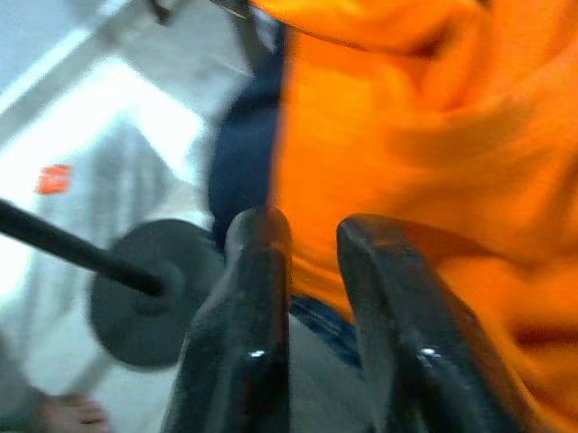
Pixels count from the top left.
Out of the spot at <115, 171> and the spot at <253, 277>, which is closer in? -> The spot at <253, 277>
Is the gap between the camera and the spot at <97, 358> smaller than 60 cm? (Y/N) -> N
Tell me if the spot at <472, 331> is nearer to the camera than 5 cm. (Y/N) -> N
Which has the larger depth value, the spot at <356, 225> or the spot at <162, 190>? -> The spot at <162, 190>
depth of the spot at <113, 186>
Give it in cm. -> 89.1 cm
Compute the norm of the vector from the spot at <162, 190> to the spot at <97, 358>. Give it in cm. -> 35.4 cm
